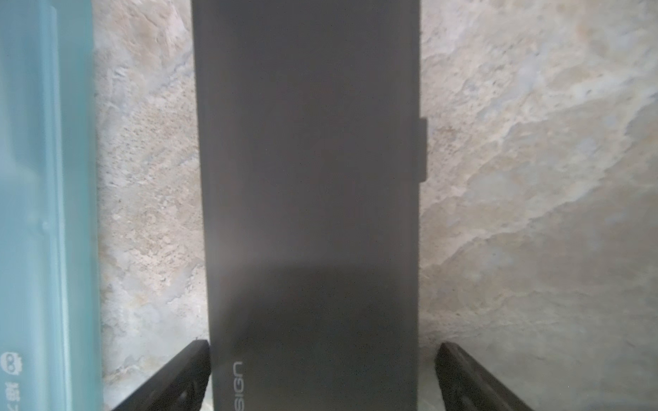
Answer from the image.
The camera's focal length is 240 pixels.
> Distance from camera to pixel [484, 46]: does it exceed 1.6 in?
Yes
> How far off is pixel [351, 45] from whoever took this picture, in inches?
3.4 in
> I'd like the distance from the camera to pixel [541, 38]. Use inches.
3.6 in
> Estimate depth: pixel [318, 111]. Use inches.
3.5 in
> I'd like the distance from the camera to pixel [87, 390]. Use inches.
4.1 in
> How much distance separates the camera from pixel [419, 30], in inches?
3.4 in
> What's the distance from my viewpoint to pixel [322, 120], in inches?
3.5 in
